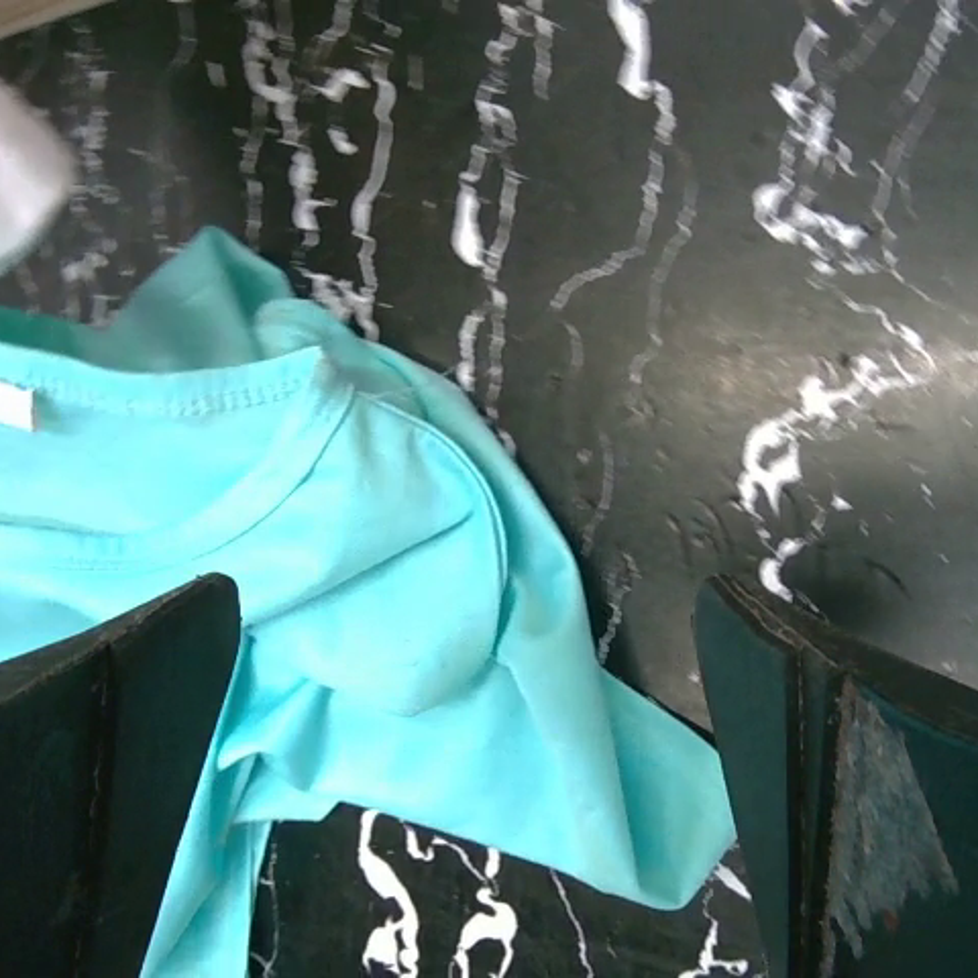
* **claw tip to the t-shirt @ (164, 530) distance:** 5.3 inches.
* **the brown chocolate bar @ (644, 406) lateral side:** Can't see any brown chocolate bar.
